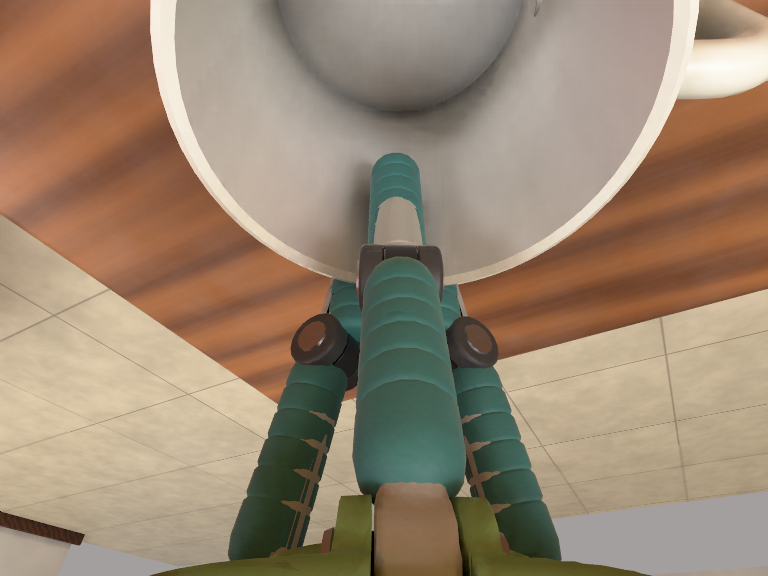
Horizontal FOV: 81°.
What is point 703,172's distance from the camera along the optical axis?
234 millimetres

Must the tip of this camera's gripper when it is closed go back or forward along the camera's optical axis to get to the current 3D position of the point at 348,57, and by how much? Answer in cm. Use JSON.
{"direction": "forward", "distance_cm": 2.7}

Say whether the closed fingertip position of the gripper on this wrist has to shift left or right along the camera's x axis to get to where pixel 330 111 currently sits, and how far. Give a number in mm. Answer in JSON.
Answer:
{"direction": "left", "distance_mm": 21}

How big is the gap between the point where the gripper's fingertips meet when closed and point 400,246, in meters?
0.04

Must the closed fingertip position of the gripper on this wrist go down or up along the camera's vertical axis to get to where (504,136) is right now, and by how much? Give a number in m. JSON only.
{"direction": "up", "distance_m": 0.026}

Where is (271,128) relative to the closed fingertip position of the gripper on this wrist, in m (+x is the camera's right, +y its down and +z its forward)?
(-0.033, -0.024, -0.012)

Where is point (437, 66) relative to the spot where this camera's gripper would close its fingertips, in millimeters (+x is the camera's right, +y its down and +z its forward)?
(16, -60, 29)

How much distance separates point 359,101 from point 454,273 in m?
0.09

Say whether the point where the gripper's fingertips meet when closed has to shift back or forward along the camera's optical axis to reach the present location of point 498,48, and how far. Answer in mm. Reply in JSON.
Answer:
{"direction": "forward", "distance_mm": 25}

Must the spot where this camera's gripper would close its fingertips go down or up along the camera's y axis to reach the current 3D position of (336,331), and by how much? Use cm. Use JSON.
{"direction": "down", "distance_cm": 2.8}

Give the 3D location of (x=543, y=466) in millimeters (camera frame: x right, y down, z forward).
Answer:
(869, 972, 2440)

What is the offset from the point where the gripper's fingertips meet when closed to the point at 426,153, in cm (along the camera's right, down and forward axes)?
(1.1, -2.6, 1.8)

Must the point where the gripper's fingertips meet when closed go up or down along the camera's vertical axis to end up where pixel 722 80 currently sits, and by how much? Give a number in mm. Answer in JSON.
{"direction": "up", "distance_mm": 22}

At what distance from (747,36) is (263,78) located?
110 mm

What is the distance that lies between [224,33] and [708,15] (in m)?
0.11

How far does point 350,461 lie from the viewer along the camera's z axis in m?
2.42

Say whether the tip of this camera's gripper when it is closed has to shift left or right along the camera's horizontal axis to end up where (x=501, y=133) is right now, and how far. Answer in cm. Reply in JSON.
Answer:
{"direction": "right", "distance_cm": 3.2}

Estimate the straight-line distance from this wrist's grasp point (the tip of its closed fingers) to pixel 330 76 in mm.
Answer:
69

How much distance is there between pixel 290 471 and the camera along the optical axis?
0.289 ft

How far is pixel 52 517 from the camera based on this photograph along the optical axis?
3262mm
